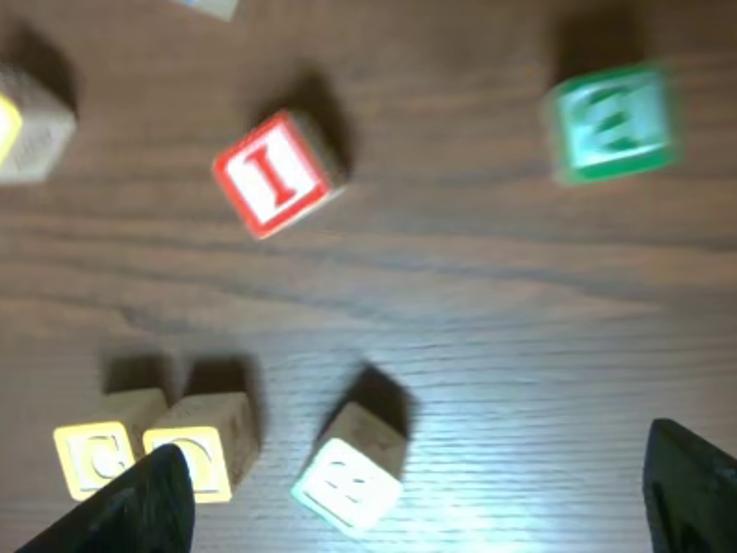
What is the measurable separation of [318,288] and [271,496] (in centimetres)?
9.3

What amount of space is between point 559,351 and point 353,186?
0.319 feet

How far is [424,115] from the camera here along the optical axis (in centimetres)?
21.0

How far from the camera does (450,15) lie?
0.660 feet

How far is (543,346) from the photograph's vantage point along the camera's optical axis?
0.220 meters

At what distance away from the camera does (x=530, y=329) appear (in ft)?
0.721

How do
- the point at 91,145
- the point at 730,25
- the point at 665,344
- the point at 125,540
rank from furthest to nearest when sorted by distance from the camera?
the point at 91,145, the point at 665,344, the point at 730,25, the point at 125,540

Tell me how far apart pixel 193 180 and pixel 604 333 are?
0.534 ft

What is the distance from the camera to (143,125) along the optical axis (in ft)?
0.753

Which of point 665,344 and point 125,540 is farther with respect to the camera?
point 665,344

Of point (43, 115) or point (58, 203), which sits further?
point (58, 203)

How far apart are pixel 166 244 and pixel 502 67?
0.142m

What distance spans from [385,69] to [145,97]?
0.091 m

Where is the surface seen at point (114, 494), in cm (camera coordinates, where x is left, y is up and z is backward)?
(3.2, -2.8, -7.9)

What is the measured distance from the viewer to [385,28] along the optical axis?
0.206 m

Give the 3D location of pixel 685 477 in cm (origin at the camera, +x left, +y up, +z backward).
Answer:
(-4.3, -2.7, -8.0)

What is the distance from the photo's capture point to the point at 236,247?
23.3 centimetres

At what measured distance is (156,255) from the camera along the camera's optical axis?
0.240 metres

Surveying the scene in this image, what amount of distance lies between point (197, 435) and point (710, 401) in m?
0.186

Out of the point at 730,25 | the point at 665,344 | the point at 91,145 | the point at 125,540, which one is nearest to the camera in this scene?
the point at 125,540

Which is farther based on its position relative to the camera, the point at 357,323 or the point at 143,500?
the point at 357,323

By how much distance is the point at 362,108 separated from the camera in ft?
0.700

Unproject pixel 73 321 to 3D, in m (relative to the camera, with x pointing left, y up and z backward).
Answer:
(0.121, -0.019, -0.253)
